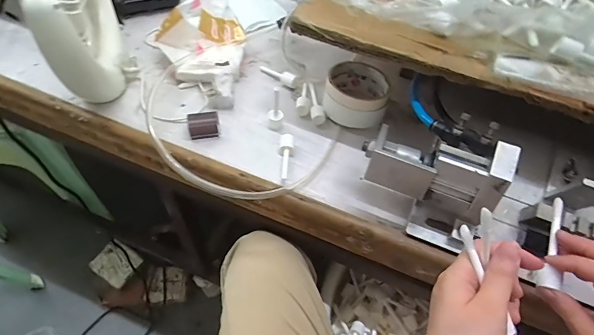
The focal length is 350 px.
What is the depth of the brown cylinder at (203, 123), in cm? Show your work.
Endpoints: (187, 127), (219, 123)
Real span ≈ 4.1 cm
Apparent span = √((219 − 187)² + (127 − 123)²) = 32 px
Distance from the camera = focal length × real span ÷ apparent span = 350 × 4.1 ÷ 32 = 44.8 cm
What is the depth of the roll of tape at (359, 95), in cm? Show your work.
Endpoints: (355, 61), (355, 128)
Real span ≈ 9.2 cm
Apparent span = 128 − 61 = 67 px
Distance from the camera = focal length × real span ÷ apparent span = 350 × 9.2 ÷ 67 = 48.1 cm
